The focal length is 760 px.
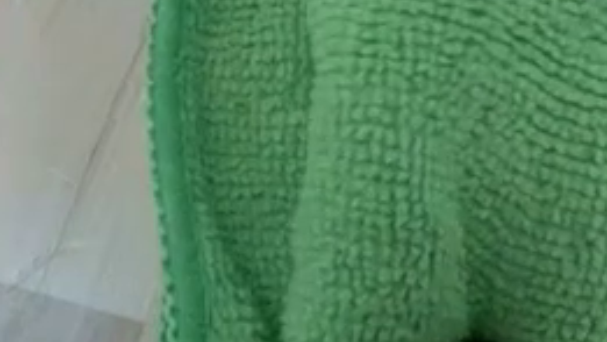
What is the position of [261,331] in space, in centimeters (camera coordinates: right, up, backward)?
(-0.6, -2.4, -11.0)

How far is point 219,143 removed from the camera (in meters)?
0.117

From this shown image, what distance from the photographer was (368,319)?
100 millimetres

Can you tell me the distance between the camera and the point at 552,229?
0.101 metres

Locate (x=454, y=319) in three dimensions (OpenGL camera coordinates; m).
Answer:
(0.021, -0.021, -0.101)

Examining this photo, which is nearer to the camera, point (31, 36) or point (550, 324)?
point (550, 324)

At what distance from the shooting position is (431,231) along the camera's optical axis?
10.1 centimetres

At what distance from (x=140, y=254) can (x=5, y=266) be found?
0.78 inches

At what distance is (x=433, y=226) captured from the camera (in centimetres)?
10.1

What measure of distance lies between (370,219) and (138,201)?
41mm

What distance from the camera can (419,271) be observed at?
0.328 ft

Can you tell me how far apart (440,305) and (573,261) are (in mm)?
19

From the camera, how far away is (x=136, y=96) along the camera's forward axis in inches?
4.96

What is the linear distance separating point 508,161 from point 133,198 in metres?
0.059

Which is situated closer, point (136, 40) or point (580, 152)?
point (580, 152)

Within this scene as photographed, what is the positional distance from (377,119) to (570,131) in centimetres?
2.7

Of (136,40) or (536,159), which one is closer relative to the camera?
(536,159)

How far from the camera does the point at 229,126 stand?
11.7 centimetres

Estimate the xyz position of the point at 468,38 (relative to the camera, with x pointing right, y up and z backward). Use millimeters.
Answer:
(23, 18, -104)

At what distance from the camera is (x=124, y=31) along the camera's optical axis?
0.422 feet
